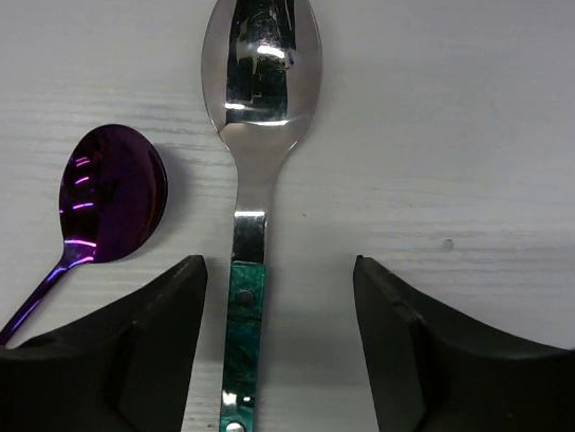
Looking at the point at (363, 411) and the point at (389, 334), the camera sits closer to the point at (389, 334).
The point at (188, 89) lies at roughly 151 millimetres from the camera.
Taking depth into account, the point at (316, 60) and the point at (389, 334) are 87 millimetres apart.
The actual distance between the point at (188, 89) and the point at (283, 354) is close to 102 millimetres.
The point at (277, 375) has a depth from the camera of 151 millimetres.
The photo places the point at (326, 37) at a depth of 151 millimetres.
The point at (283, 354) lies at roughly 151 millimetres from the camera.
